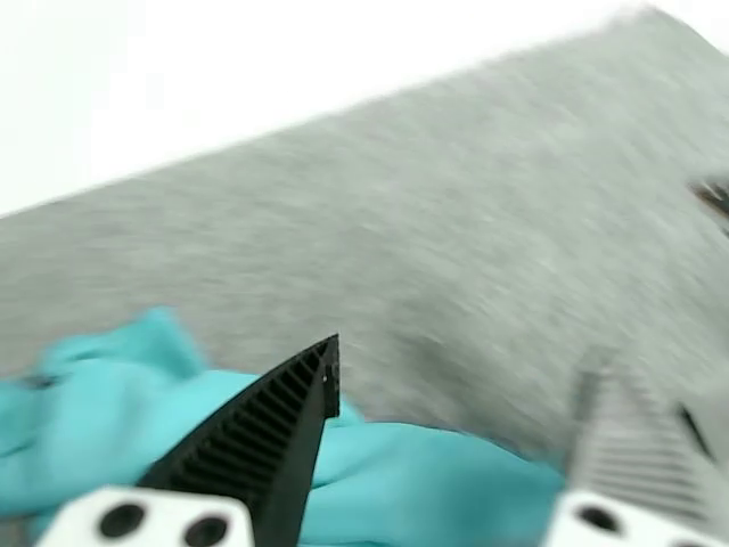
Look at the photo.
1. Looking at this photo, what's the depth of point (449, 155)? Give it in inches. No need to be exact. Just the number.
19
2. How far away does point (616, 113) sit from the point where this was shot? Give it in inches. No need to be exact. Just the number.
21
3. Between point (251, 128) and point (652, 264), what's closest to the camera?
point (652, 264)
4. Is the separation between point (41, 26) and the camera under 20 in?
yes
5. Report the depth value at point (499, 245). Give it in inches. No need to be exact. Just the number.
17
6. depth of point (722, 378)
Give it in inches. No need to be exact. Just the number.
14
